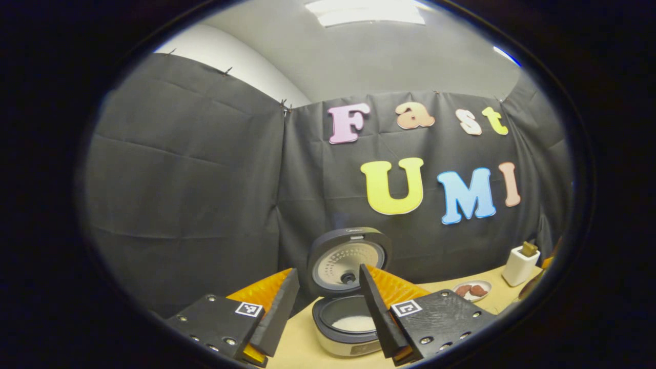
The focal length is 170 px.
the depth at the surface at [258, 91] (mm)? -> ~937 millimetres
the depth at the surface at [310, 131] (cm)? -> ~108.9 centimetres
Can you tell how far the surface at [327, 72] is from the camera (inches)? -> ~78.1 inches
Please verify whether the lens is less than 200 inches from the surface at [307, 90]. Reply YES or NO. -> YES
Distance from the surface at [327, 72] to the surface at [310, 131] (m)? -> ~1.810 metres
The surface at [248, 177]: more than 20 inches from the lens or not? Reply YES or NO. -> YES
